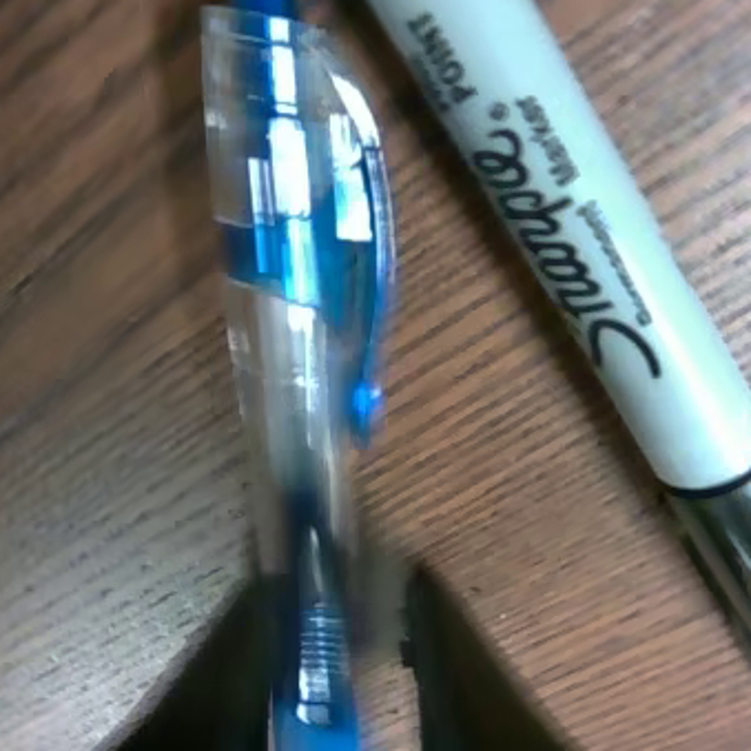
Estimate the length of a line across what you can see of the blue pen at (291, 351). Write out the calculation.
Real size: about 1.6 cm
Edges: (234, 358), (377, 342)
Size in the image = sqrt((377 - 234)^2 + (358 - 342)^2) = 144 px
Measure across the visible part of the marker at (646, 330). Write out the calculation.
Real size: about 1.1 cm
Edges: (592, 363), (699, 300)
Size in the image = sqrt((699 - 592)^2 + (363 - 300)^2) = 124 px
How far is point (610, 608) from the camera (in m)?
0.095
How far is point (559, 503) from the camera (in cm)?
8.9
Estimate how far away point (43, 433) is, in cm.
8.9
